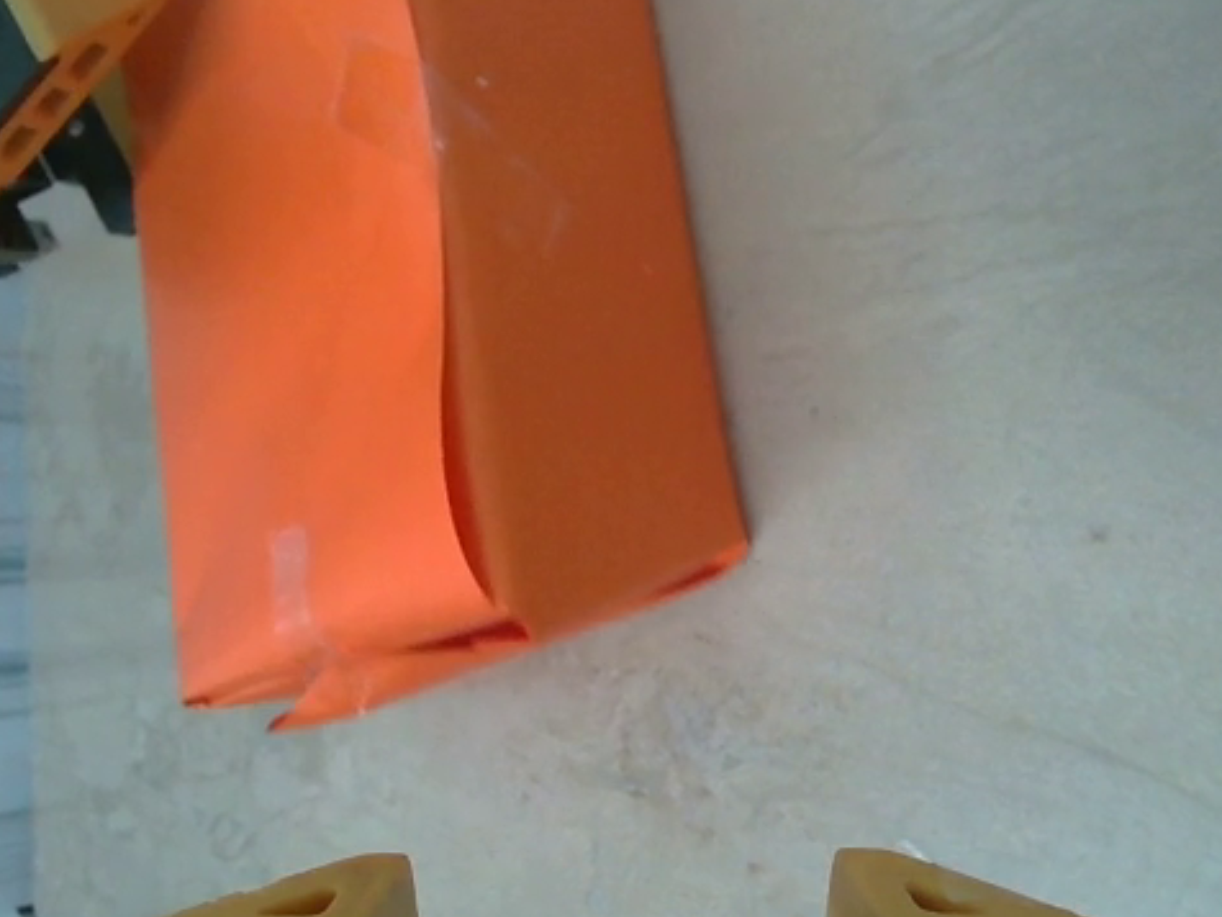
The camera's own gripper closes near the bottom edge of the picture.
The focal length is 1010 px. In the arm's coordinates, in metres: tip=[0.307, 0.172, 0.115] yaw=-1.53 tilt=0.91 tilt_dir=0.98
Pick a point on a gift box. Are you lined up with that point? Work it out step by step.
Gift box: at (437, 404)
Where the gripper would land if lowered vertically: (1088, 747)
Offset right in the image ≈ -0.081 m
Offset up in the image ≈ 0.058 m
Image right, in the arm's axes = (cos(yaw), sin(yaw)) = (cos(-1.53), sin(-1.53)) = (0.041, -0.999)
Image up, in the arm's axes = (-sin(yaw), cos(yaw)) = (0.999, 0.041)
Move = offset right · image right + offset up · image up = -0.081 · (0.041, -0.999) + 0.058 · (0.999, 0.041) = (0.055, 0.083) m
Target = tip + move = (0.307, 0.172) + (0.055, 0.083) = (0.362, 0.255) m
Distance to move = √(0.055² + 0.083²) = 0.100 m
Lined up (within 0.02 m)? 0.100 ≥ 0.02, so no
